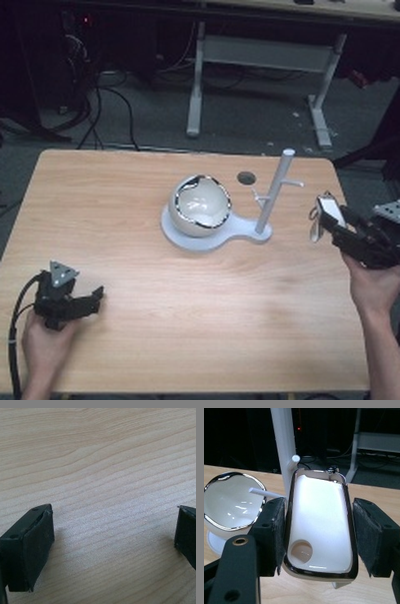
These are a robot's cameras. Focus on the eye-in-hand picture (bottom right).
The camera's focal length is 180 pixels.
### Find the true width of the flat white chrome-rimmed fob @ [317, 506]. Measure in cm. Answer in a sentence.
From the image, the width of the flat white chrome-rimmed fob @ [317, 506] is estimated at 3.3 cm.

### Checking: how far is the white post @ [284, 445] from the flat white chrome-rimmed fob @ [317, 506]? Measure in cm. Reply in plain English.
Straight-line distance, the white post @ [284, 445] to the flat white chrome-rimmed fob @ [317, 506]: 11.2 cm.

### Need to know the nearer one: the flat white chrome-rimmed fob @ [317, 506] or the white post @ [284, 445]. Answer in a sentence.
Between the flat white chrome-rimmed fob @ [317, 506] and the white post @ [284, 445], the one more in the foreground is the flat white chrome-rimmed fob.

